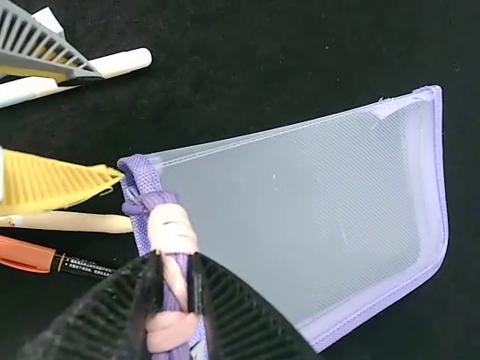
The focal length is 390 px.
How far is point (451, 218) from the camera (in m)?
0.293
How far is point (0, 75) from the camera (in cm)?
22.9
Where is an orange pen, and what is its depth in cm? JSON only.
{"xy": [21, 252], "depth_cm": 22.1}
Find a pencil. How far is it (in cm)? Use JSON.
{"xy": [65, 223], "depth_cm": 22.8}
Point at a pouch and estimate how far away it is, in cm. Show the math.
Location: (308, 201)
Endpoints: (295, 124), (347, 333)
Apparent size = √((347 − 295)² + (333 − 124)²) = 215 px
Real size ≈ 14.5 cm
Depth = focal length × real size / apparent size = 390 × 14.5 / 215 = 26.3 cm
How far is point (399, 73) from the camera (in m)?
0.287
